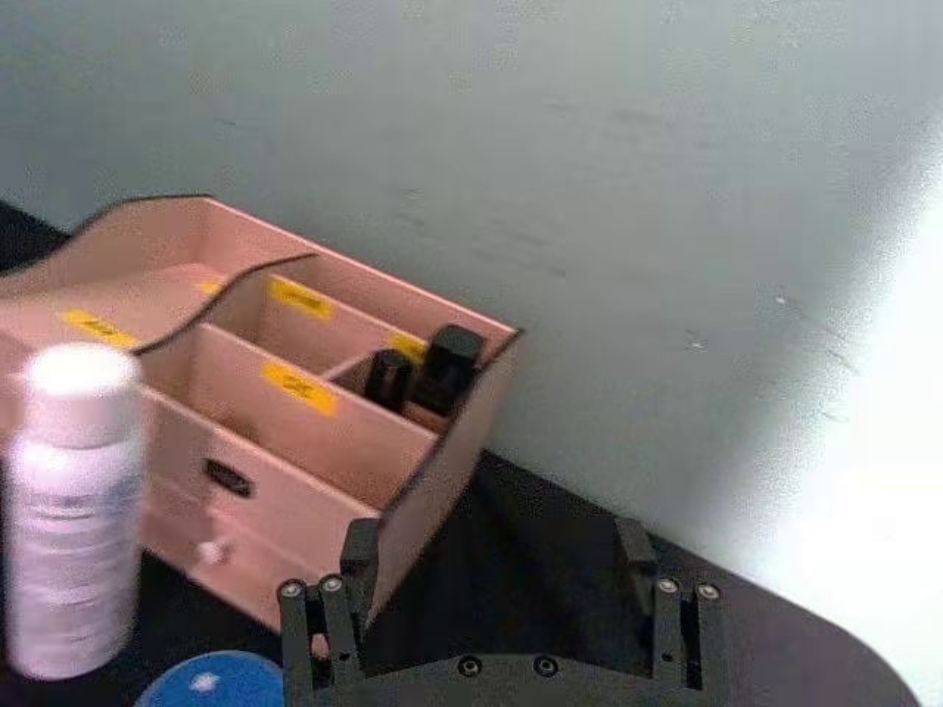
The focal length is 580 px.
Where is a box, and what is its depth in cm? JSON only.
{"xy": [257, 327], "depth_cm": 39.6}
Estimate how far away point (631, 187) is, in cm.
41.6
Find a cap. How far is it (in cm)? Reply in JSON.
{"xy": [80, 386], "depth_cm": 19.8}
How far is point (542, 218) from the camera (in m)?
0.446
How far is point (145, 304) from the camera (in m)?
0.386
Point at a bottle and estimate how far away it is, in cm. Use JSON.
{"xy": [74, 489], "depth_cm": 20.8}
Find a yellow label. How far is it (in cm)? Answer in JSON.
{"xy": [289, 382], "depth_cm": 32.9}
